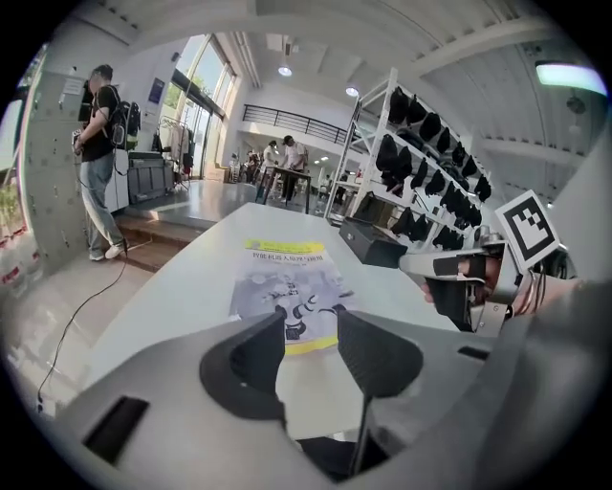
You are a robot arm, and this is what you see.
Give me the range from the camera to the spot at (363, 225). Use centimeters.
55.3 centimeters

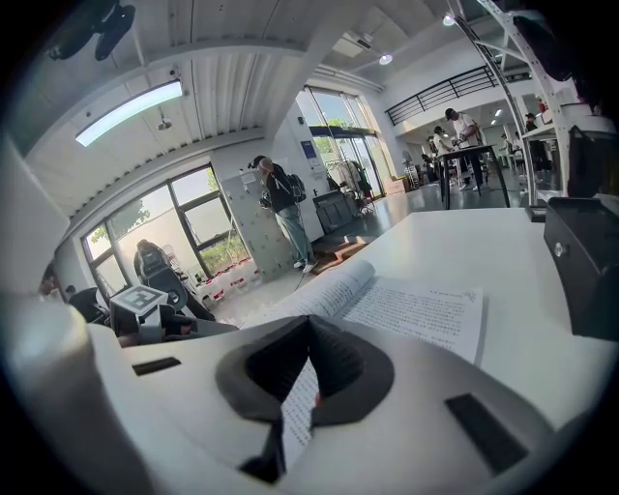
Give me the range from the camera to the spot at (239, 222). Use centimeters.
217.1 centimeters

